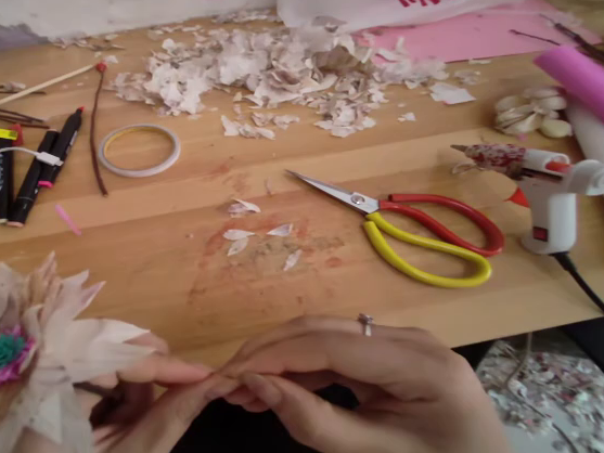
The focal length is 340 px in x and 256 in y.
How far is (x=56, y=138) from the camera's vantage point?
1.001ft

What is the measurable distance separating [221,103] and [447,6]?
0.328 metres

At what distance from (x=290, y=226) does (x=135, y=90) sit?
277 mm

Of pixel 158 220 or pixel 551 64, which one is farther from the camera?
pixel 551 64

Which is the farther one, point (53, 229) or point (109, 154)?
point (109, 154)

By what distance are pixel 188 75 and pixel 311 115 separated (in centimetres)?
16.4

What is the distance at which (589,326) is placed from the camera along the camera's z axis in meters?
0.412

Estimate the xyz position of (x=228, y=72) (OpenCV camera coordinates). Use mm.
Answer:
(-82, -244, 378)

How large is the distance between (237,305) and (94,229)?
0.161 metres

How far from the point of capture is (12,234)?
0.269 m

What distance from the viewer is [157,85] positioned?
345mm

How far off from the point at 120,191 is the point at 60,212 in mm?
65

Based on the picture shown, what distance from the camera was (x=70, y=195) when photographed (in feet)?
0.974

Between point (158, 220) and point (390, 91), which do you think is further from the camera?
point (390, 91)

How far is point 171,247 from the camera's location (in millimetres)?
303

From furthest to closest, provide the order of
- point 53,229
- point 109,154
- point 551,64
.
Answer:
point 551,64 > point 109,154 > point 53,229

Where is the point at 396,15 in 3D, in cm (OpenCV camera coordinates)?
(11.7, -34.7, 43.9)

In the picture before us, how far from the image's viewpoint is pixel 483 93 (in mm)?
462

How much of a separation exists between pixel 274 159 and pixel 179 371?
28.3 cm

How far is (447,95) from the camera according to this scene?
1.466ft

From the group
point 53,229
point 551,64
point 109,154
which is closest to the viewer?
point 53,229

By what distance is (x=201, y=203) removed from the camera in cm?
32.8

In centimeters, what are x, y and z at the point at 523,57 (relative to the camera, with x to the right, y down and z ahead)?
(26.6, -28.4, 50.1)
